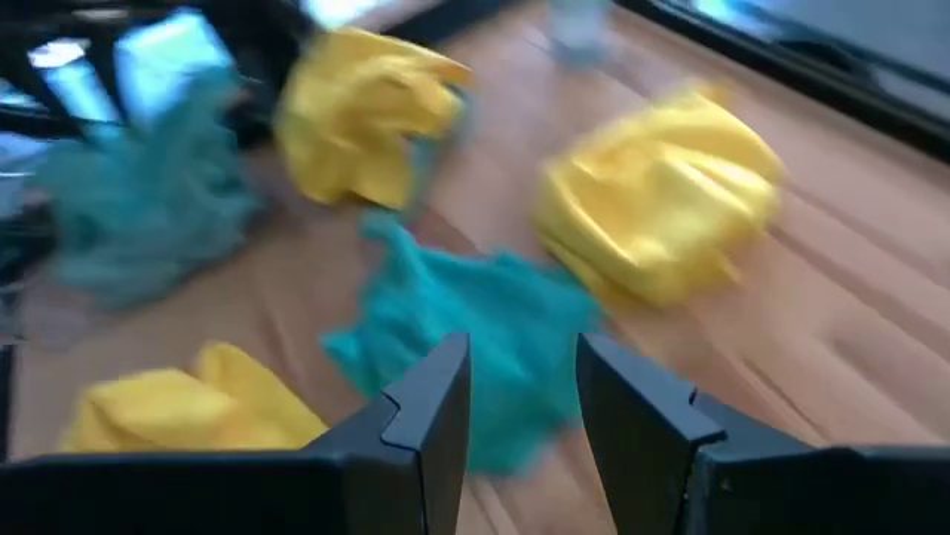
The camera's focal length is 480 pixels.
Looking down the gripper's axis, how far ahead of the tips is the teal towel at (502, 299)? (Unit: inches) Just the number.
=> 7.9
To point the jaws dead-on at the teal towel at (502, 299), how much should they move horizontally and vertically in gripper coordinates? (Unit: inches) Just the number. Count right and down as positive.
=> (0.1, 3.1)
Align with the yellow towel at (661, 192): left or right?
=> right
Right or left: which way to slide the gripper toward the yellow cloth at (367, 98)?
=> left
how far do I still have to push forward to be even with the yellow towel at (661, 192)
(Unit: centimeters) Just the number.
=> 24.6
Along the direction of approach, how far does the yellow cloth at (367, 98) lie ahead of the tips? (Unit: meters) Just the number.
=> 0.361
